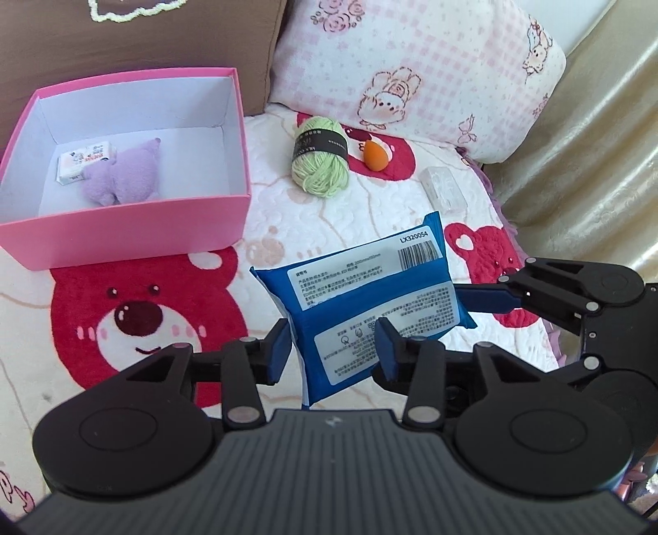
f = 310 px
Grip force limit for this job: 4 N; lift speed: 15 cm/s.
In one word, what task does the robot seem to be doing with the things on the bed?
Tidying
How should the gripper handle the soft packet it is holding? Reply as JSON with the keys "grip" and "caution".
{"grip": "gentle but steady", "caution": "avoid squeezing hard enough to burst or tear the wrapper"}
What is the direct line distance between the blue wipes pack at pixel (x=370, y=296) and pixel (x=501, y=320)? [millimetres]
From the blue wipes pack at pixel (x=370, y=296) to pixel (x=501, y=320) it is 381mm.
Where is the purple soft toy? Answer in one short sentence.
It is inside the pink box.
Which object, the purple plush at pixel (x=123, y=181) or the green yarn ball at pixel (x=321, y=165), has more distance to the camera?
Comparing how far the purple plush at pixel (x=123, y=181) and the green yarn ball at pixel (x=321, y=165) are from the camera, the farther is the green yarn ball.
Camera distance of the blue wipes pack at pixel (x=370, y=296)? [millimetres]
From where the picture was taken, the blue wipes pack at pixel (x=370, y=296) is about 166mm away.
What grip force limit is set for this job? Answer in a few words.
4 N
